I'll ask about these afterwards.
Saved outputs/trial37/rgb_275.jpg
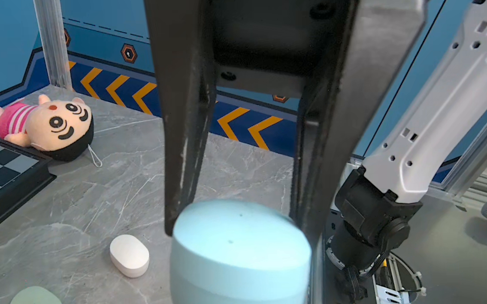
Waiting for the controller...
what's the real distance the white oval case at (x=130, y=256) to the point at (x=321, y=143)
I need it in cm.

33.9

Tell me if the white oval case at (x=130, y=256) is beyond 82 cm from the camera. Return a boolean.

false

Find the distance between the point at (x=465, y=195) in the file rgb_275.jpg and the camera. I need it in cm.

70.8

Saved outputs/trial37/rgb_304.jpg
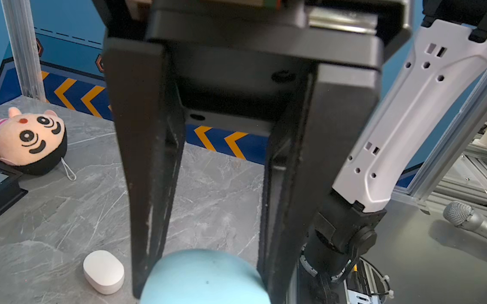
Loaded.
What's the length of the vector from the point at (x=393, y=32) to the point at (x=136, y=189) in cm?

9.1

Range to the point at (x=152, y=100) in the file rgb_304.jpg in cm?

8.5

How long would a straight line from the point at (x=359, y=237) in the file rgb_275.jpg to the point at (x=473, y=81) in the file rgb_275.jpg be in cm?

20.8

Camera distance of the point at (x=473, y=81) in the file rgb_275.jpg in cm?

31.3

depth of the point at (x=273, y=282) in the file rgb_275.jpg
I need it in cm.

6.7

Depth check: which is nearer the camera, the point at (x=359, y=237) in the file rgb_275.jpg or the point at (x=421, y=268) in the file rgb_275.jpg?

point at (x=359, y=237) in the file rgb_275.jpg

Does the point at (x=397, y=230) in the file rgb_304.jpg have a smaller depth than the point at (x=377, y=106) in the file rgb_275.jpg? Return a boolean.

false

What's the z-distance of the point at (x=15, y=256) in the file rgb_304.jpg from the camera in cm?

34.9

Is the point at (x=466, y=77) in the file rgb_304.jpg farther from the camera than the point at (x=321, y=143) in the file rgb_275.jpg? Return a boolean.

true

